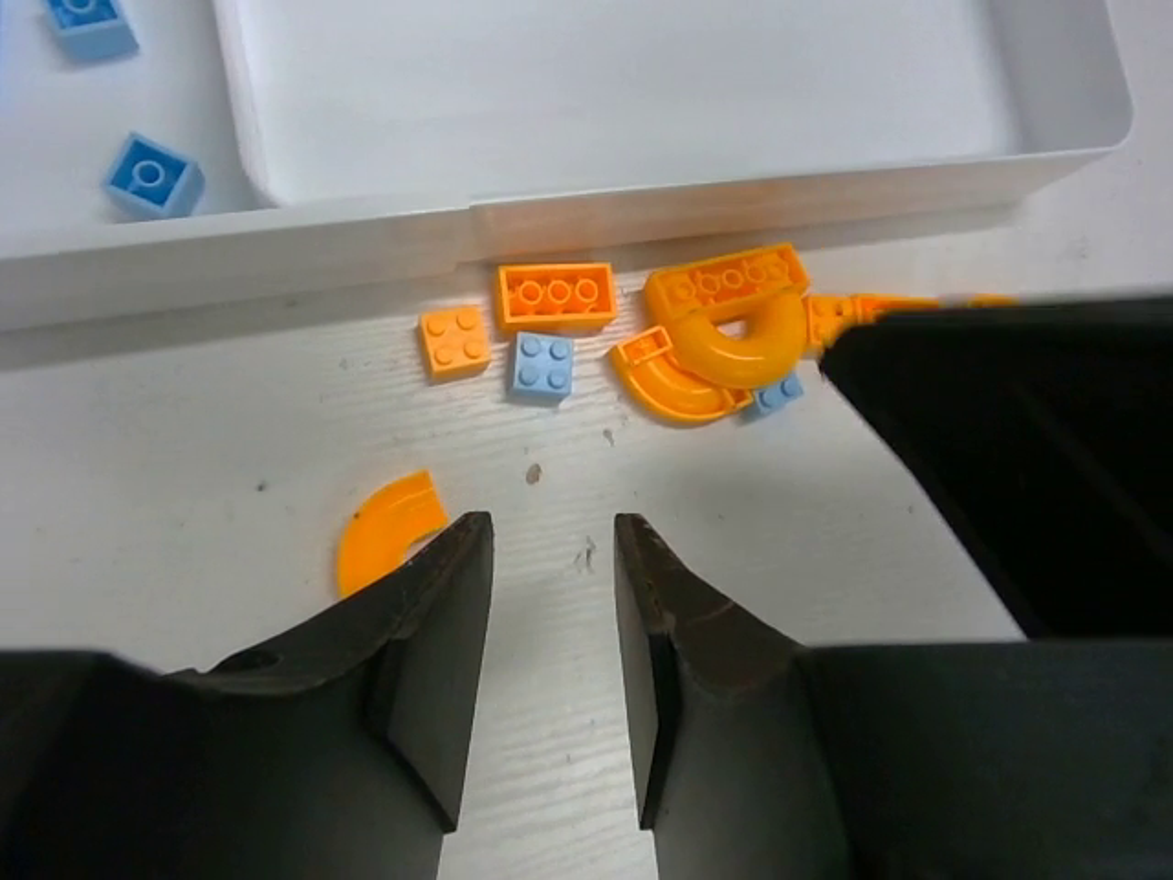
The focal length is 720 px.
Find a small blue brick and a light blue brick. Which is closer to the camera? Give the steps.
Small blue brick: at (153, 182), depth ≈ 17.1 cm
Light blue brick: at (543, 358), depth ≈ 19.5 cm
Depths: 17.1 < 19.5
Closer: small blue brick
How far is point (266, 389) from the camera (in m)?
0.184
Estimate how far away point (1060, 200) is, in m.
0.262
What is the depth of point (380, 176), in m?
0.194
